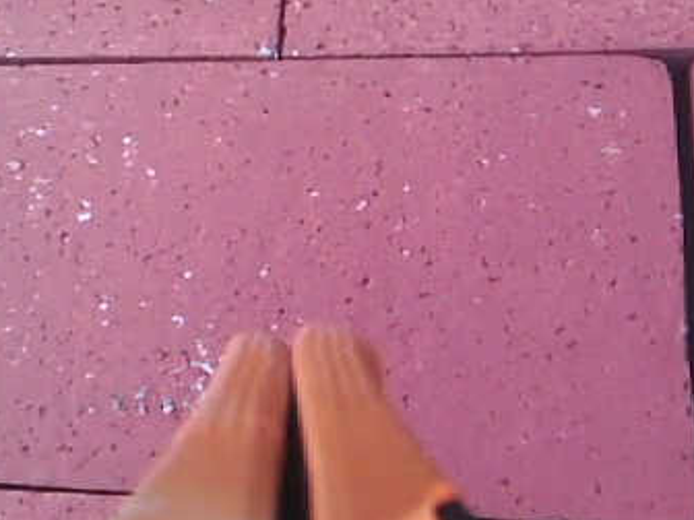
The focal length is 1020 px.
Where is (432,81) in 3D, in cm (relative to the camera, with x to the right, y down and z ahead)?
(2.4, -4.9, 27.8)

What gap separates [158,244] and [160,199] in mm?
13

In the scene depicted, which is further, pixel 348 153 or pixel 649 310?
pixel 348 153

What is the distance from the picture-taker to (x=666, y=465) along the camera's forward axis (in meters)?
0.251

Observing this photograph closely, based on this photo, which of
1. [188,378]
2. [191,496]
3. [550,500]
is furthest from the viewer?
[188,378]

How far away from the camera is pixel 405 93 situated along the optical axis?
0.279m

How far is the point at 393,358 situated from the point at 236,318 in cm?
4.3

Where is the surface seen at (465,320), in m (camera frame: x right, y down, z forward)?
(0.030, 0.015, 0.265)

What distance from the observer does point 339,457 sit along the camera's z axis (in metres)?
0.090

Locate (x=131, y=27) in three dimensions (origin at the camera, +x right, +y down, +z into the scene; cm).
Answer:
(-6.5, -6.9, 29.6)

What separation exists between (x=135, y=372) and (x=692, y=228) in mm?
149

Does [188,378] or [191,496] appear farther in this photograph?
[188,378]

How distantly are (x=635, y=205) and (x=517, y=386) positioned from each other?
55 mm

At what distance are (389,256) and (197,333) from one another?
2.19 inches

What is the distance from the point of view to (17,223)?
291mm

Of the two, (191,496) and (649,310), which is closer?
(191,496)

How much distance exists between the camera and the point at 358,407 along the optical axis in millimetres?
98

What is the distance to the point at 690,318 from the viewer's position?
25.7 cm

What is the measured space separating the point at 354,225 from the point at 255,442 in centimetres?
18.5

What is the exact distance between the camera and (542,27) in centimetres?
27.6

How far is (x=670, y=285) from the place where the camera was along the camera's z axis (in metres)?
0.258

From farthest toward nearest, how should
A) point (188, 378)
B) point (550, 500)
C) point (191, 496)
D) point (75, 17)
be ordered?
point (75, 17), point (188, 378), point (550, 500), point (191, 496)

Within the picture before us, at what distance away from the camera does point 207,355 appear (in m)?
0.274
